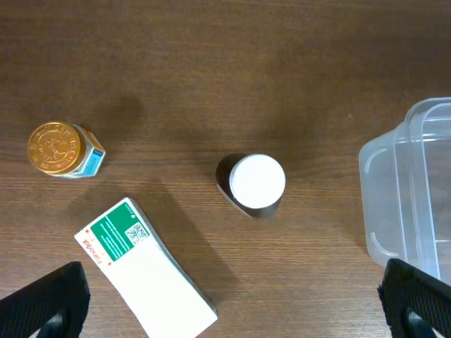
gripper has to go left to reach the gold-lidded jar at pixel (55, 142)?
Yes
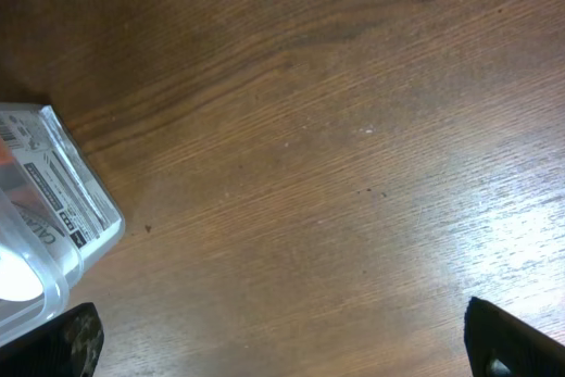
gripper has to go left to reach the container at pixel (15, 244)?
Yes
